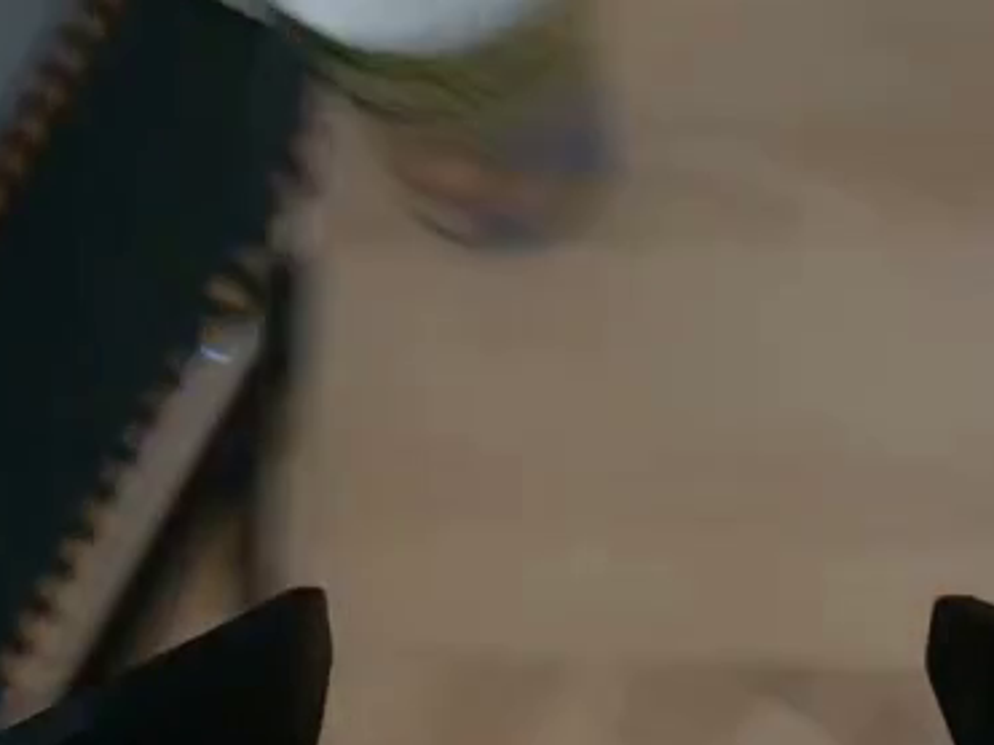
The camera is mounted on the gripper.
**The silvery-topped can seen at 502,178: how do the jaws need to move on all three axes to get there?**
2.8 cm left, 5.5 cm up, 14.0 cm forward.

